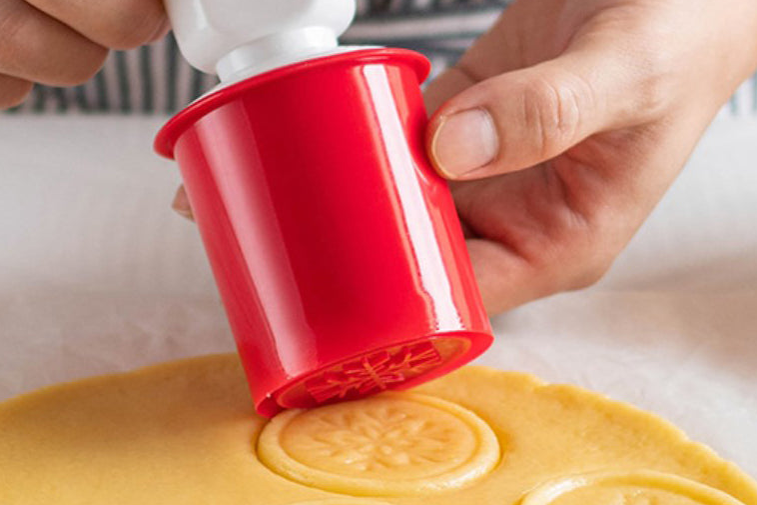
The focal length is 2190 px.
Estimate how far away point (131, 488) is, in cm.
52.8
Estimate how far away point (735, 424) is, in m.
0.563
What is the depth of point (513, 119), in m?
0.530
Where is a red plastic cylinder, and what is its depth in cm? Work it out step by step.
Position in the image: (329, 227)
Edge pixels: (274, 72), (384, 387)
Size in the image = sqrt((384 - 274)^2 + (387 - 72)^2) = 334 px
True size ≈ 7.6 cm
Depth = focal length * true size / size in the image = 2190 * 7.6 / 334 = 49.8 cm
